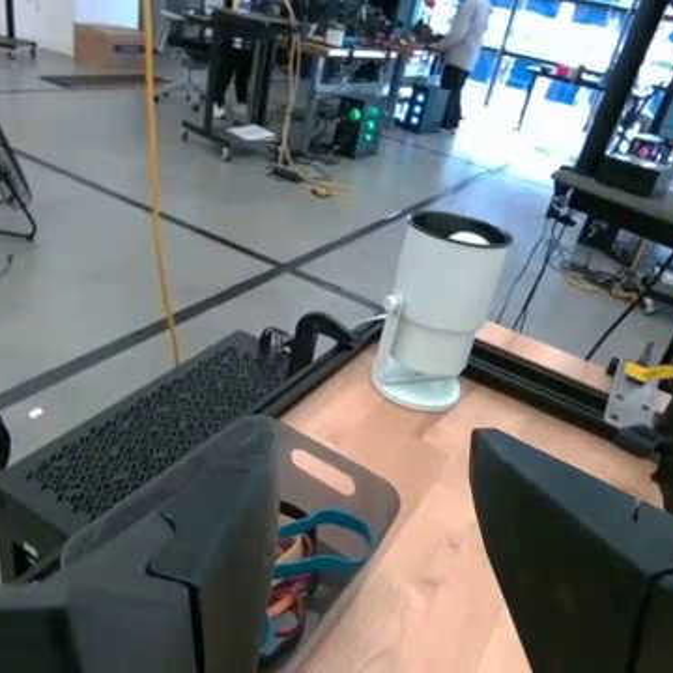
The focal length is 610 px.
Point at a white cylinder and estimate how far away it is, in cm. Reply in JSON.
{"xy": [453, 249], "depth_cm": 56.7}
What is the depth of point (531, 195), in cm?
513.8
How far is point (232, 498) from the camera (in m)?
0.077
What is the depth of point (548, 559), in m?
0.078
